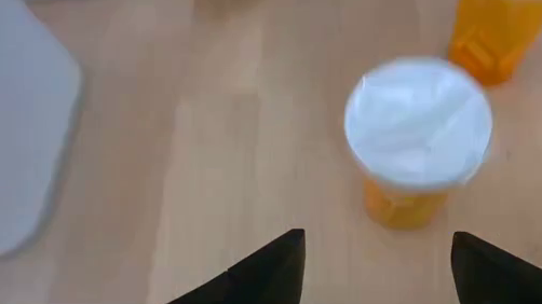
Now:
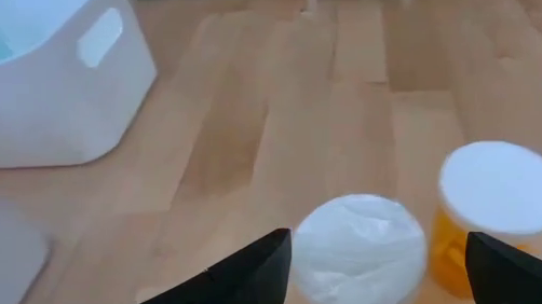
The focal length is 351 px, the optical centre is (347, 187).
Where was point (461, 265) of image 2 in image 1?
[477, 52]
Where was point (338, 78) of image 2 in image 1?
out of view
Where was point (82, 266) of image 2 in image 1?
[120, 92]
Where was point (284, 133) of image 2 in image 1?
out of view
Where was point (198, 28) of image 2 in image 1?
out of view
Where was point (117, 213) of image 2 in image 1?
[138, 45]
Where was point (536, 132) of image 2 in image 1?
out of view
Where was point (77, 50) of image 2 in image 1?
out of view
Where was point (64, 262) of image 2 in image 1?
[101, 90]
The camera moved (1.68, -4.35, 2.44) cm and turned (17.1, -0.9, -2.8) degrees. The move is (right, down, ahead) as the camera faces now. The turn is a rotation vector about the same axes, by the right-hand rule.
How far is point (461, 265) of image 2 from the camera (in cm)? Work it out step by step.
In image 1: (477, 52)
Lens distortion: small
Corrected for the turn = (477, 52) rotated by (-17.1, 0.9, 2.8) degrees = (479, 168)
Disparity in y = 168 − 265 = -97 px
Pixels from centre = 168 − 187 = -19 px
Depth = (focal length × move down − pixels from centre × move ahead) / disparity = (351 × (-4.35) − (-19) × 2.44) / (-97) = (-1526.85 − (-46.36)) / (-97) = -1480.49 / (-97) = 15.3 cm
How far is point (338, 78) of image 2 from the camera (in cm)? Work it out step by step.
In image 1: out of view, so can't triangulate
Estimated depth ≈ 28.7 cm
